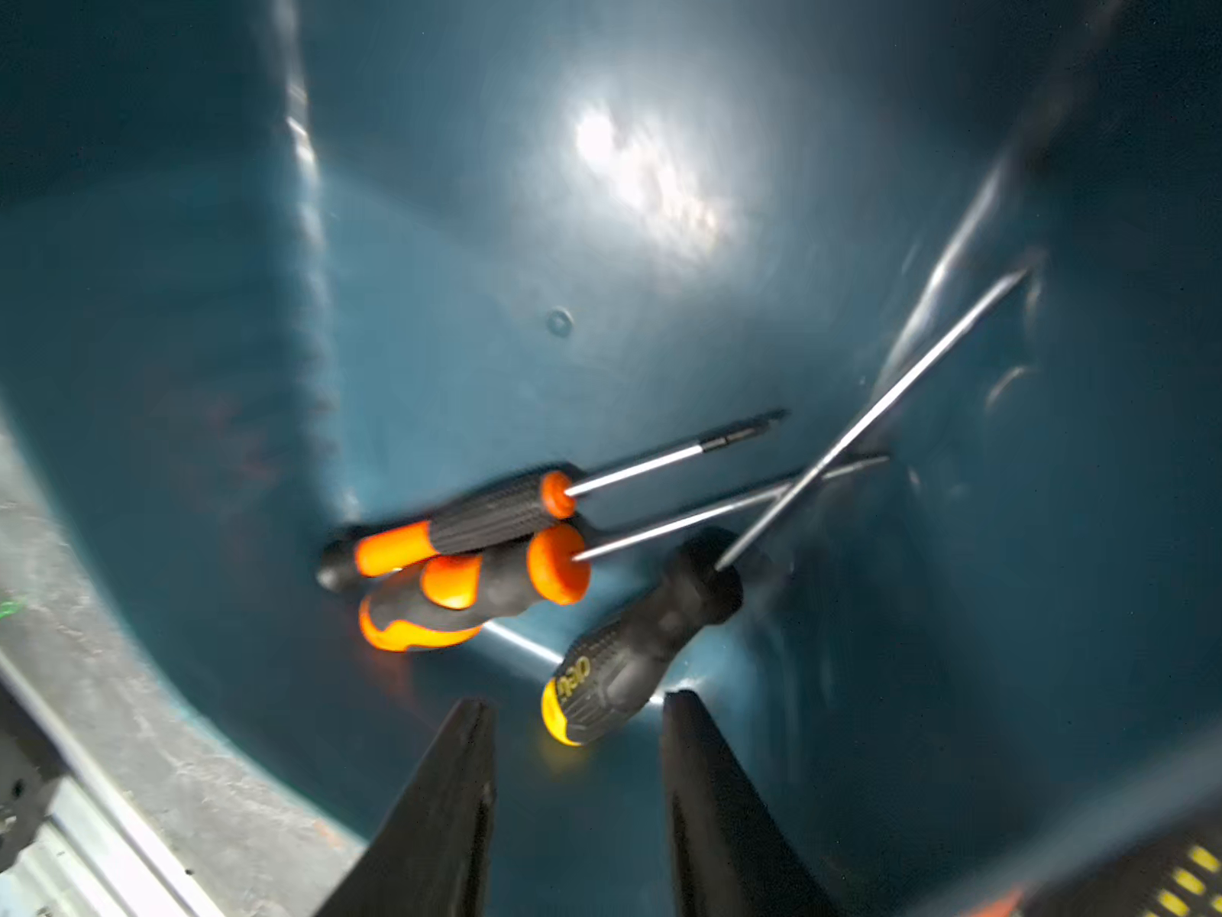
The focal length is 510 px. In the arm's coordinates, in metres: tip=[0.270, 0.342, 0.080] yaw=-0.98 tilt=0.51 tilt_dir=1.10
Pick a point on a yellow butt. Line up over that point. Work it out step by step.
Yellow butt: pixel (554, 714)
Where the gripper would land: (612, 658)
Error right in the image ≈ -0.019 m
Error up in the image ≈ -0.021 m
Image right, in the arm's axes = (cos(yaw), sin(yaw)) = (cos(-0.98), sin(-0.98)) = (0.557, -0.830)
Image up, in the arm's axes = (-sin(yaw), cos(yaw)) = (0.830, 0.557)
Move = error right × image right + error up × image up = -0.019 × (0.557, -0.830) + (-0.021) × (0.830, 0.557) = (-0.028, 0.004) m
New position = tip + move = (0.270, 0.342) + (-0.028, 0.004) = (0.242, 0.346) m
Distance to move = √((-0.028)² + 0.004²) = 0.028 m
Lined up already (within 0.02 m)? 0.028 ≥ 0.02, so no
